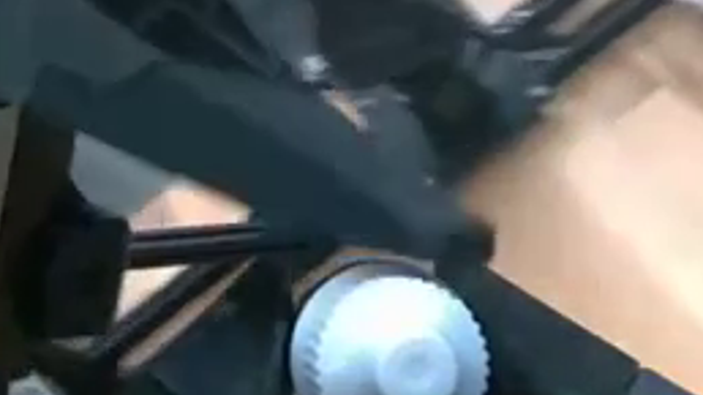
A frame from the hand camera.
Point (410, 83) is how far from the camera, in meters? approx. 0.635 meters
What distance separates the tiny white-capped food coloring bottle @ (391, 358) from the camera, in meters? approx. 0.077 meters
Compute the norm of the vector from point (638, 352) to point (34, 162). In meters, please. approx. 0.472 meters
Camera distance of point (510, 69), in meters? approx. 0.660 meters
the camera and point (693, 216) more than 1 meter apart? (yes/no) no
